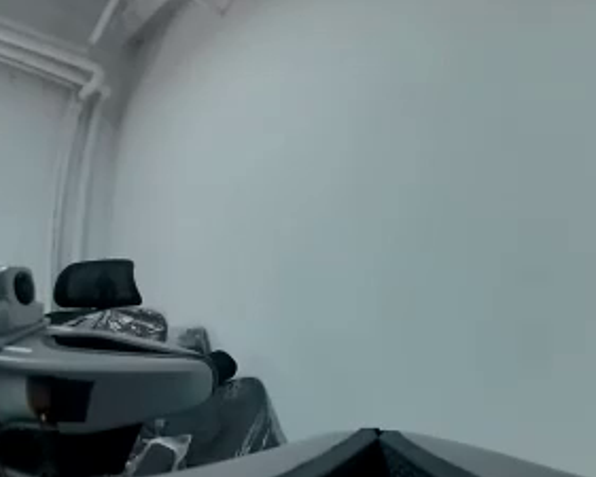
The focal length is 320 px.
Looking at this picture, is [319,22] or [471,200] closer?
[471,200]

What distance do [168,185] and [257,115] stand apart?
733 millimetres

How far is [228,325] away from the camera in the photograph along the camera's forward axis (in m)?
1.410

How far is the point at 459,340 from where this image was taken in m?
0.790

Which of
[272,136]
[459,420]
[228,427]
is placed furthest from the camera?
[272,136]

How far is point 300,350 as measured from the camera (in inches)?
44.85

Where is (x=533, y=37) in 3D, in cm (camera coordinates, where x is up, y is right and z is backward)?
(67.1, 68.4, -76.0)

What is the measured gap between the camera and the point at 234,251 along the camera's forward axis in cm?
143.8

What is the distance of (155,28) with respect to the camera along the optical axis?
2596mm

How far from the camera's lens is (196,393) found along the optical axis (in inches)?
5.72

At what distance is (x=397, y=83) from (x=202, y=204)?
1.066m

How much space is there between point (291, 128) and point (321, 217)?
1.408ft

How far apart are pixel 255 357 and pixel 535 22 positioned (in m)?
1.589

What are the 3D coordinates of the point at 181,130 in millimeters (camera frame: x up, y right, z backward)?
(637, -698, -1913)

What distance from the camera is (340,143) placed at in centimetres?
115.9

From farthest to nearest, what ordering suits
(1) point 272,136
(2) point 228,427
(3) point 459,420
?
(1) point 272,136 → (2) point 228,427 → (3) point 459,420

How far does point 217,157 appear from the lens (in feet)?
5.334

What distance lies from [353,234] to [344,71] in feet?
2.173

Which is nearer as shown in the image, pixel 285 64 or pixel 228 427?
pixel 228 427

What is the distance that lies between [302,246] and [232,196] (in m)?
0.492

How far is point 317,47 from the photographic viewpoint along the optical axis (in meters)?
1.331

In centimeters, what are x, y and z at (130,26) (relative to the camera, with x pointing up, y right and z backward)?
(175.0, -145.1, -244.8)
